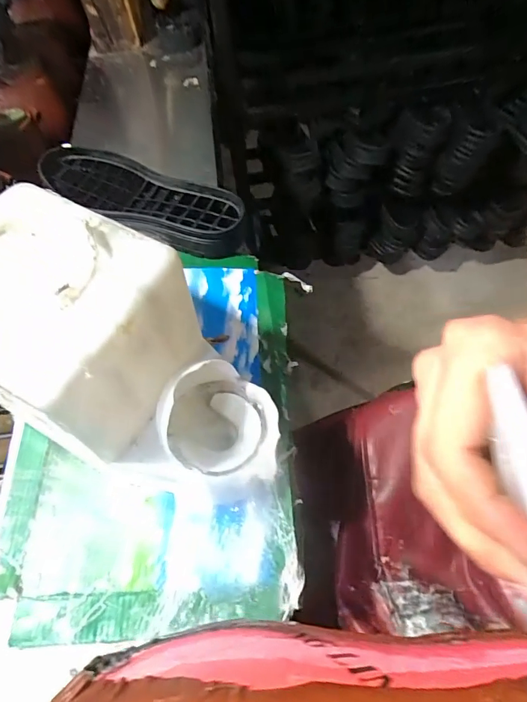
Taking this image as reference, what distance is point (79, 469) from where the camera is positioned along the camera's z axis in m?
0.355

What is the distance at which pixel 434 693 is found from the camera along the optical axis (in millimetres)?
165

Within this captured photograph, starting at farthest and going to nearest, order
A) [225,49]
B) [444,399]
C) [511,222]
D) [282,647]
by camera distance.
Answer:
[511,222] → [225,49] → [282,647] → [444,399]

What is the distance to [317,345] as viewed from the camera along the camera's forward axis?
1255 mm

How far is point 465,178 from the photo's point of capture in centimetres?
103.6

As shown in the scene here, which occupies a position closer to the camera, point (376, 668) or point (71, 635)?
point (376, 668)

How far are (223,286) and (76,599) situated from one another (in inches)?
12.47

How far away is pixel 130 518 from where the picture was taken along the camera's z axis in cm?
34.3

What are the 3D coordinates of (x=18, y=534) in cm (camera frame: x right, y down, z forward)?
(-19.9, 14.9, 33.7)

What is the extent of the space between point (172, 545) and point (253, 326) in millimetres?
220

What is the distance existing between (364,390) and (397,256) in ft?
1.476

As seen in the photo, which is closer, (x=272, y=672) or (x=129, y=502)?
(x=272, y=672)

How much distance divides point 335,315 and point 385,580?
3.267 feet

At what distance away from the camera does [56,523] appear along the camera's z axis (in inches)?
13.43

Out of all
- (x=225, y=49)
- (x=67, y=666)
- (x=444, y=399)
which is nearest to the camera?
(x=444, y=399)

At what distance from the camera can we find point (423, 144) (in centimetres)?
94.9

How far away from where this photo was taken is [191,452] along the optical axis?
33.2cm

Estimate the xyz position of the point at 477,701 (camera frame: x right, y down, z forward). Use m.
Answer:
(0.083, 0.136, 0.161)

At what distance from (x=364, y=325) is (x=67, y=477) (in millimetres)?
1090

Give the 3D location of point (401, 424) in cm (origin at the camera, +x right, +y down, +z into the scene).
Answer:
(14.8, 7.8, 44.5)

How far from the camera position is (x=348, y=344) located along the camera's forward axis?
1261mm

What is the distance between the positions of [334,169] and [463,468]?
0.947 metres

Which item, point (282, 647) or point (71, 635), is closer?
point (282, 647)
